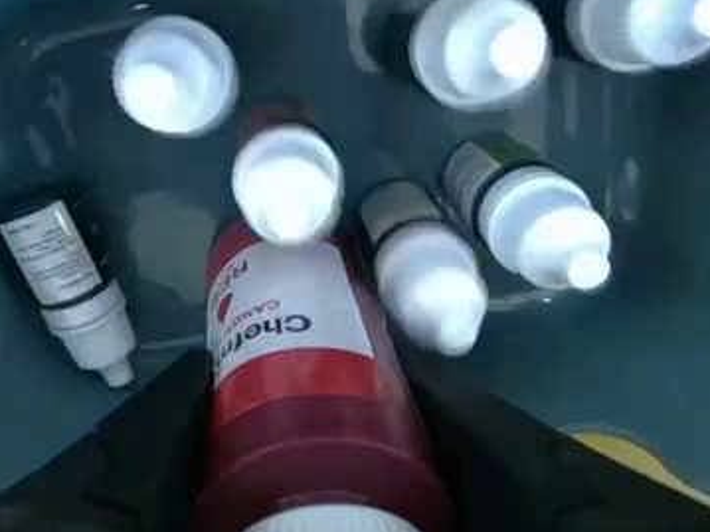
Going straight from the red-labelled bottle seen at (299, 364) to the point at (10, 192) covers 8 centimetres.
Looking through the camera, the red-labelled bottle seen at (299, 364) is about 8 centimetres away.
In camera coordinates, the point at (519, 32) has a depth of 9 centimetres.
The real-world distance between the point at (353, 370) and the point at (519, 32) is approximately 5 centimetres.
